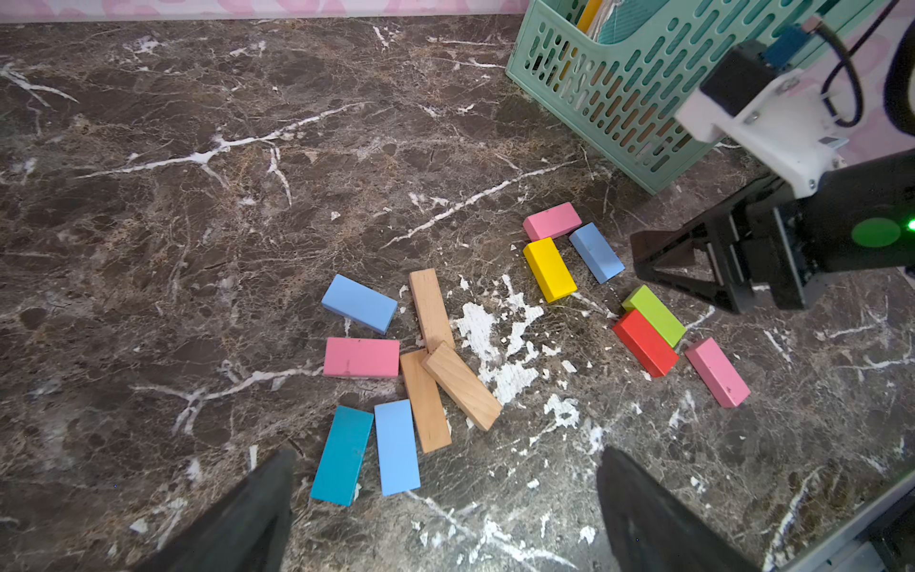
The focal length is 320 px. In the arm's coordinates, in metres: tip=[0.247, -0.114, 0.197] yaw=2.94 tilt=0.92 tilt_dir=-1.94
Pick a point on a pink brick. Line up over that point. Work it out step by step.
Pink brick: at (706, 356)
Spot straight below the gripper: (400, 452)
Error right in the picture ≈ 0.307 m
Error up in the picture ≈ 0.080 m
Picture right, in the arm's axes = (cos(yaw), sin(yaw)) = (cos(2.94), sin(2.94)) = (-0.980, 0.200)
Picture up, in the arm's axes = (-sin(yaw), cos(yaw)) = (-0.200, -0.980)
Move = error right × picture right + error up × picture up = 0.307 × (-0.980, 0.200) + 0.080 × (-0.200, -0.980) = (-0.317, -0.017) m
Goal = tip + move = (0.247, -0.114) + (-0.317, -0.017) = (-0.070, -0.131) m
Length of the move = √((-0.317)² + (-0.017)²) = 0.317 m
Lined up before moving (within 0.02 m)? 0.317 ≥ 0.02, so no
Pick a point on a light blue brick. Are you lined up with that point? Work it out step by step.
Light blue brick: at (605, 265)
Spot straight below the gripper: (400, 452)
Error right in the picture ≈ 0.208 m
Error up in the picture ≈ 0.167 m
Picture right, in the arm's axes = (cos(yaw), sin(yaw)) = (cos(2.94), sin(2.94)) = (-0.980, 0.200)
Picture up, in the arm's axes = (-sin(yaw), cos(yaw)) = (-0.200, -0.980)
Move = error right × picture right + error up × picture up = 0.208 × (-0.980, 0.200) + 0.167 × (-0.200, -0.980) = (-0.237, -0.122) m
Goal = tip + move = (0.247, -0.114) + (-0.237, -0.122) = (0.010, -0.236) m
Length of the move = √((-0.237)² + (-0.122)²) = 0.267 m
Lined up (within 0.02 m)? 0.267 ≥ 0.02, so no
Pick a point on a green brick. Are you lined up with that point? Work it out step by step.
Green brick: at (643, 301)
Spot straight below the gripper: (400, 452)
Error right in the picture ≈ 0.246 m
Error up in the picture ≈ 0.132 m
Picture right, in the arm's axes = (cos(yaw), sin(yaw)) = (cos(2.94), sin(2.94)) = (-0.980, 0.200)
Picture up, in the arm's axes = (-sin(yaw), cos(yaw)) = (-0.200, -0.980)
Move = error right × picture right + error up × picture up = 0.246 × (-0.980, 0.200) + 0.132 × (-0.200, -0.980) = (-0.267, -0.080) m
Goal = tip + move = (0.247, -0.114) + (-0.267, -0.080) = (-0.020, -0.194) m
Length of the move = √((-0.267)² + (-0.080)²) = 0.279 m
Lined up (within 0.02 m)? 0.279 ≥ 0.02, so no
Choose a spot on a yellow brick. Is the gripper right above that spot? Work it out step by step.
Yellow brick: at (551, 272)
Spot straight below the gripper: (400, 452)
Error right in the picture ≈ 0.143 m
Error up in the picture ≈ 0.153 m
Picture right, in the arm's axes = (cos(yaw), sin(yaw)) = (cos(2.94), sin(2.94)) = (-0.980, 0.200)
Picture up, in the arm's axes = (-sin(yaw), cos(yaw)) = (-0.200, -0.980)
Move = error right × picture right + error up × picture up = 0.143 × (-0.980, 0.200) + 0.153 × (-0.200, -0.980) = (-0.171, -0.121) m
Goal = tip + move = (0.247, -0.114) + (-0.171, -0.121) = (0.076, -0.235) m
Length of the move = √((-0.171)² + (-0.121)²) = 0.209 m
Lined up (within 0.02 m)? 0.209 ≥ 0.02, so no
